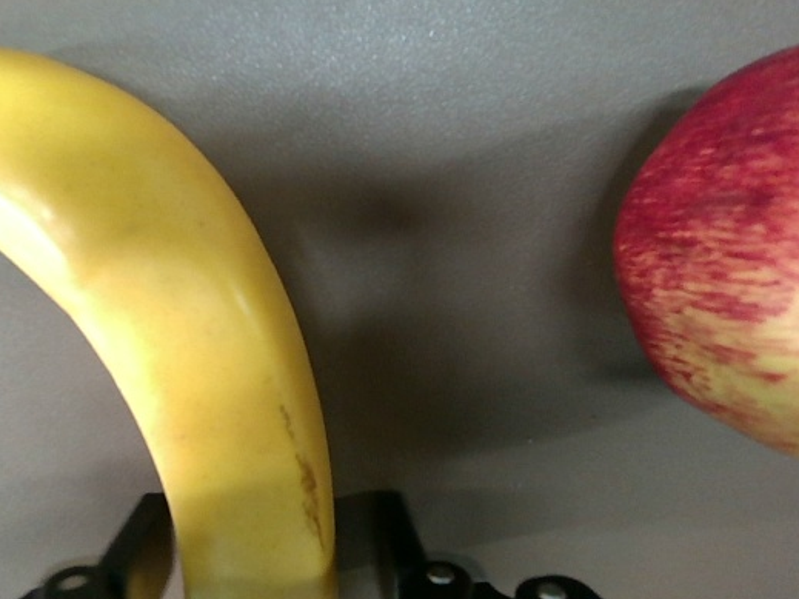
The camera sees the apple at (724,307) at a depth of 88 mm.
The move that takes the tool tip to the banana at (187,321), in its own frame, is 11 mm to the left, 63 mm up and 55 mm back.
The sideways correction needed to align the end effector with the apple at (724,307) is 72 mm to the right.
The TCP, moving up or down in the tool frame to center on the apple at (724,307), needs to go 67 mm up.
